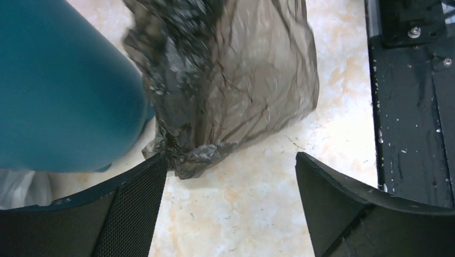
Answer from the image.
The lateral offset of the trash bag near (221, 53) from the gripper fingertips is 0.3 inches to the left.
Ignoring sideways offset, the trash bag near (221, 53) is ahead of the fingertips along the gripper's pointing direction by 3.9 inches.
